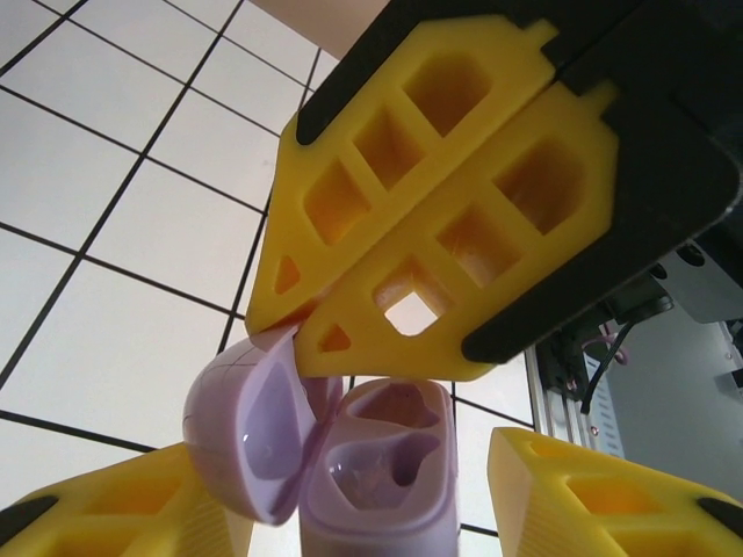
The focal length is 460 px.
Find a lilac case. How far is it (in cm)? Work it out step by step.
Position in the image: (377, 476)
Edge pixels: (187, 443), (454, 443)
Size in the image = 454 − 187 = 267 px
Physical size ≈ 3.9 cm
Distance from the camera = focal length × physical size ÷ size in the image = 460 × 3.9 ÷ 267 = 6.7 cm
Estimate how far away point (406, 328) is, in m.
0.402
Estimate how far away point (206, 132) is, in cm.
38.9
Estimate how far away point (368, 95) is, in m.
0.070
